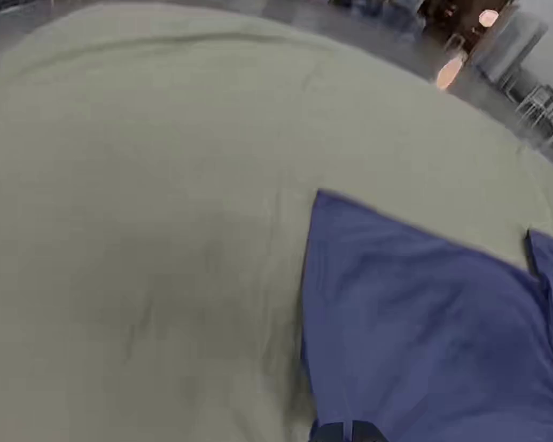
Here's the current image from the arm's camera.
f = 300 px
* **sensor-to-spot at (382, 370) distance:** 23 cm
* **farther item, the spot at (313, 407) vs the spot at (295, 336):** The spot at (295, 336)
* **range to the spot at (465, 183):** 49 cm
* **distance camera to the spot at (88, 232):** 26 cm
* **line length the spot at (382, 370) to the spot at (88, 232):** 30 cm
